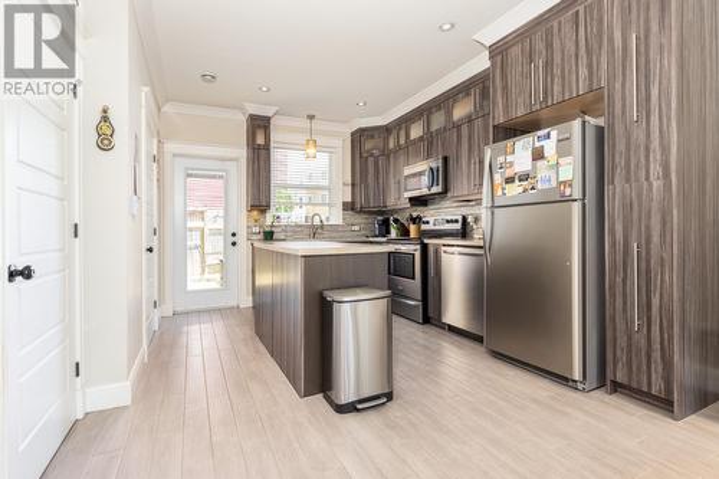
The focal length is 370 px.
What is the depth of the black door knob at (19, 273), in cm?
147.8
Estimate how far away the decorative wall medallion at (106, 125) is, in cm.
227.1
